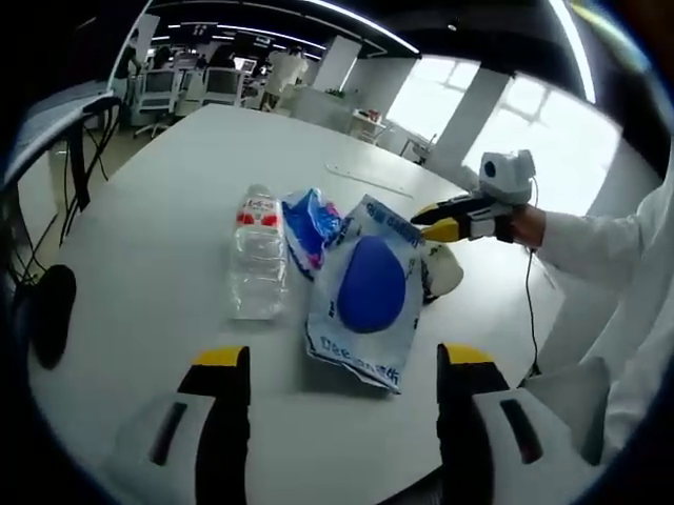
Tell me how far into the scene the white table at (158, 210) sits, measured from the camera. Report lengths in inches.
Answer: 8.2 inches
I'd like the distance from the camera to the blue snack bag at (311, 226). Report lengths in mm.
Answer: 294 millimeters
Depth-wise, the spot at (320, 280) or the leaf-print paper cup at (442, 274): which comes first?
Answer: the spot at (320, 280)
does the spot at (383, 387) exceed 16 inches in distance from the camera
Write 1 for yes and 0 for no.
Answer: 0
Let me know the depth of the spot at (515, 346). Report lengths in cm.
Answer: 31.1 centimeters
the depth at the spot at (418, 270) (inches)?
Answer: 10.6 inches
